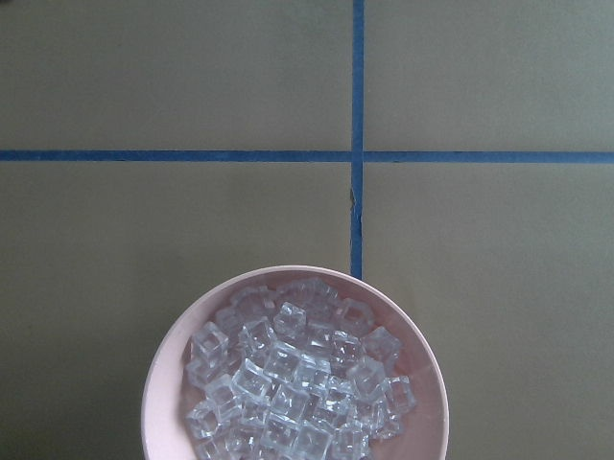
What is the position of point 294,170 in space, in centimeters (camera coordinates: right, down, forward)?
(-1.3, -5.3, 40.0)

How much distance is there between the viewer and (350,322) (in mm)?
341

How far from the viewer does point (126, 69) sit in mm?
409

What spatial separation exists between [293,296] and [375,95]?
19.9 cm

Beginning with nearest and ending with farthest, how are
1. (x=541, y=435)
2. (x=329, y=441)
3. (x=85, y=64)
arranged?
(x=329, y=441) < (x=541, y=435) < (x=85, y=64)

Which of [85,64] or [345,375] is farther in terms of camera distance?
[85,64]

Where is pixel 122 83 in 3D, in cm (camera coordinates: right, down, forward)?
(-17.1, -13.3, 40.8)

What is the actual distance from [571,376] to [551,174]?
17.7 cm

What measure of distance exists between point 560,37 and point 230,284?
36.7 centimetres

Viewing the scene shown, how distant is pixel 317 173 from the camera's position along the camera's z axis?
0.399 meters

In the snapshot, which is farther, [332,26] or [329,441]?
[332,26]

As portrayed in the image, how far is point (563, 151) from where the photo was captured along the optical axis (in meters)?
0.395

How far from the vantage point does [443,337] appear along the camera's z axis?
1.273 feet

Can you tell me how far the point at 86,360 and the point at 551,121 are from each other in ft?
1.530

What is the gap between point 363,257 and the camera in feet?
1.291

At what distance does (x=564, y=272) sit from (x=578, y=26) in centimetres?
22.5

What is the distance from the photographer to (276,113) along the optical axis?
0.403 m

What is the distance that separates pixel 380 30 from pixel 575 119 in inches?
7.58

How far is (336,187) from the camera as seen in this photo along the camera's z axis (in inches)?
15.66

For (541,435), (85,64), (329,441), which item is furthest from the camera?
(85,64)

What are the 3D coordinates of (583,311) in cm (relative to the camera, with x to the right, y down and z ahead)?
(24.1, 7.3, 38.7)

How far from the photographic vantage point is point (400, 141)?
1.309ft

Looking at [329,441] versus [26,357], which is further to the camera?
[26,357]
